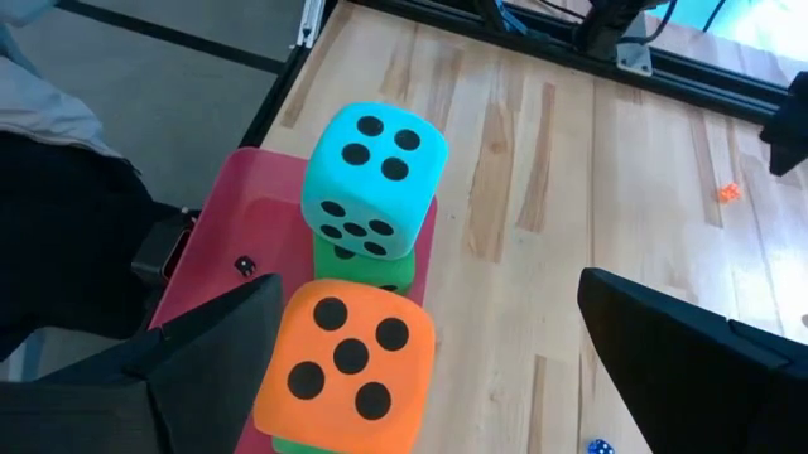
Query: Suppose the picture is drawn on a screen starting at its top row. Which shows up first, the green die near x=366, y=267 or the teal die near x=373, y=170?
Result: The teal die.
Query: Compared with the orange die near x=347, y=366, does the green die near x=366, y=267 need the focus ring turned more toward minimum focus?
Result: No.
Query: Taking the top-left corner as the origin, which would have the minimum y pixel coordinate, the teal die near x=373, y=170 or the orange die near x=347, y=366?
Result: The teal die.
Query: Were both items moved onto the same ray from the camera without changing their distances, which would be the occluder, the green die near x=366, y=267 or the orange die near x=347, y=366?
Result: The orange die.
